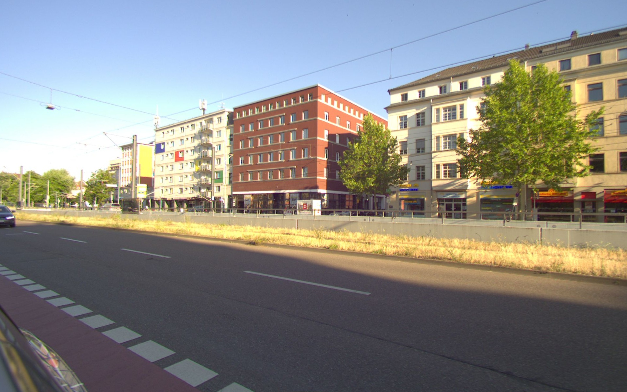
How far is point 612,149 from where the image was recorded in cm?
3068

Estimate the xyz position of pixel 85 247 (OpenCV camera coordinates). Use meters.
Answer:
(-7.63, 1.75, 11.13)

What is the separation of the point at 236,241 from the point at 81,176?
2237 inches

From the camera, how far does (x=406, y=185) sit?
140ft

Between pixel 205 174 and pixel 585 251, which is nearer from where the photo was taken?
pixel 585 251

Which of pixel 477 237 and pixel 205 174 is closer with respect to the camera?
pixel 477 237

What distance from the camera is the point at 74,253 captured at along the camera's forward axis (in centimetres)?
989

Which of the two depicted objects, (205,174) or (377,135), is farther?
(205,174)

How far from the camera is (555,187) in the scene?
27.4 metres

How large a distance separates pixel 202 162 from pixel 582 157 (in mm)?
63744

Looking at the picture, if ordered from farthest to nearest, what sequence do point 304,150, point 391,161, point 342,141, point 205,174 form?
point 205,174 → point 342,141 → point 304,150 → point 391,161

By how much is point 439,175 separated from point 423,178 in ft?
20.0

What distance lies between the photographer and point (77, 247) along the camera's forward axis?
11245mm

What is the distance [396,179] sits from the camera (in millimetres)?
37865

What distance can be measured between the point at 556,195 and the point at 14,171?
70545 mm

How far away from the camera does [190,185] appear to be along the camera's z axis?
241 ft

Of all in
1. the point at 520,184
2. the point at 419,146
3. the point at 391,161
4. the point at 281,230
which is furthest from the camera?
the point at 419,146

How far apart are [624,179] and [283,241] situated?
1406 inches

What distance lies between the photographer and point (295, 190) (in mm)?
54490

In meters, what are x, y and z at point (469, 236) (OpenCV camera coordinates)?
(5.67, 1.43, 11.47)

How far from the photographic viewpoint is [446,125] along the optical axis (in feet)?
129

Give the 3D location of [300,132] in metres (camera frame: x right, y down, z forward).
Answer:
(-1.32, -9.99, 54.03)

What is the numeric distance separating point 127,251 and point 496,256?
10.8 m
